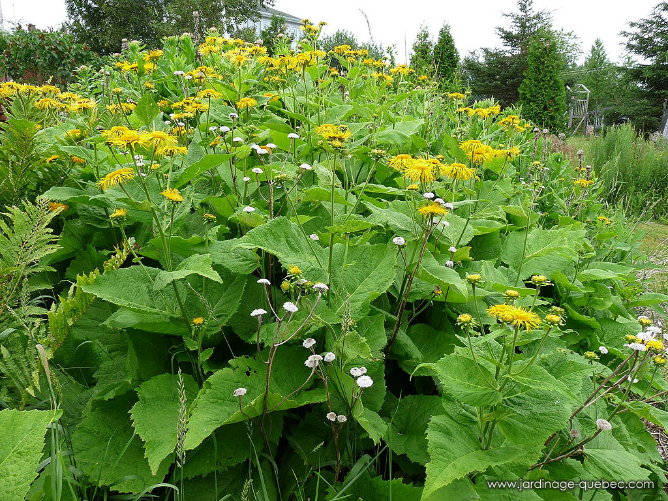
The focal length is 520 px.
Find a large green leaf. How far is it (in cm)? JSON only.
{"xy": [254, 381], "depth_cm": 84.3}
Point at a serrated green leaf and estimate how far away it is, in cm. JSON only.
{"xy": [160, 415], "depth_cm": 80.8}
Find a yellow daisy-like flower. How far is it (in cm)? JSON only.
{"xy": [515, 316], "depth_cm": 69.0}
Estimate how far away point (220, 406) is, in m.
0.791
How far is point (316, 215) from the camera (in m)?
1.194
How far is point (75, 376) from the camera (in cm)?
95.5
